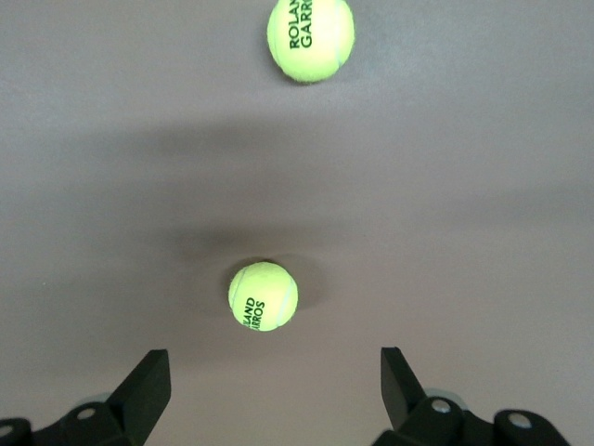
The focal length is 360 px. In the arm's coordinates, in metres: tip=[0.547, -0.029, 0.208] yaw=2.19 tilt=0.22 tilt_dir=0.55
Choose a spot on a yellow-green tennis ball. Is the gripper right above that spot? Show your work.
Yellow-green tennis ball: at (310, 32)
Where the gripper would land: (288, 214)
Gap right in the picture ≈ 0.020 m
Gap up in the picture ≈ 0.156 m
Picture right, in the arm's axes = (cos(yaw), sin(yaw)) = (cos(2.19), sin(2.19)) = (-0.580, 0.814)
Picture up, in the arm's axes = (-sin(yaw), cos(yaw)) = (-0.814, -0.580)
Move = gap right * picture right + gap up * picture up = 0.020 * (-0.580, 0.814) + 0.156 * (-0.814, -0.580) = (-0.139, -0.074) m
Target = tip + move = (0.547, -0.029) + (-0.139, -0.074) = (0.408, -0.103) m
Distance to move = sqrt((-0.139)^2 + (-0.074)^2) = 0.157 m
Lined up (within 0.02 m)? 0.157 >= 0.02, so no
